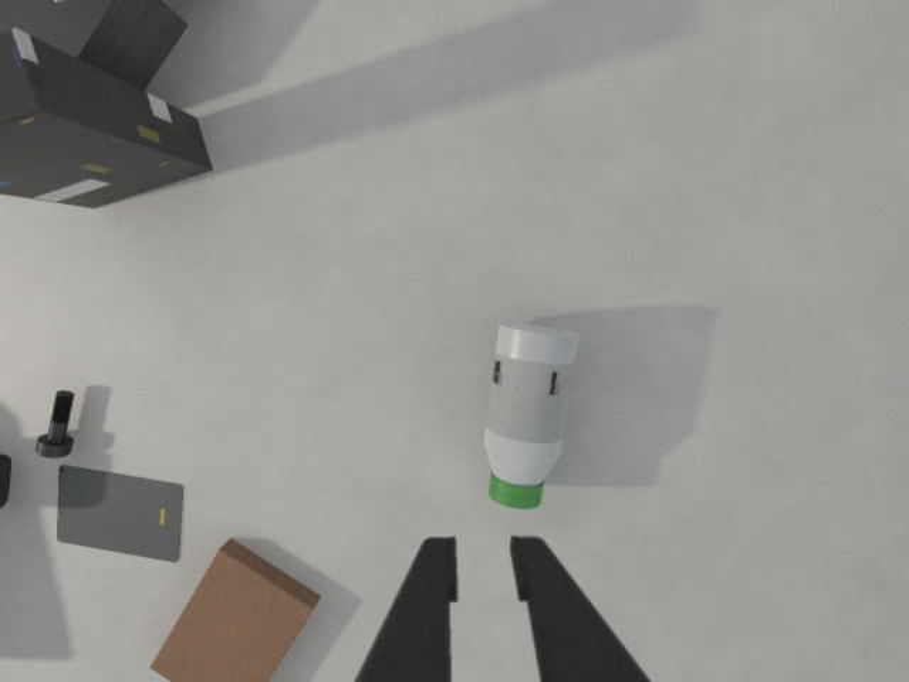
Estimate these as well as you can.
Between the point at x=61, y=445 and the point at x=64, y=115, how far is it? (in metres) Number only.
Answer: 0.22
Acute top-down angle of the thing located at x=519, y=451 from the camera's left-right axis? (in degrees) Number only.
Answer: 83
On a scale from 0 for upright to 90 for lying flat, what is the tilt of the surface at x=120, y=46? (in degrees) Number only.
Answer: 0
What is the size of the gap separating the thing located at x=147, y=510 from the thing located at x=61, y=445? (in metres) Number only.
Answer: 0.01
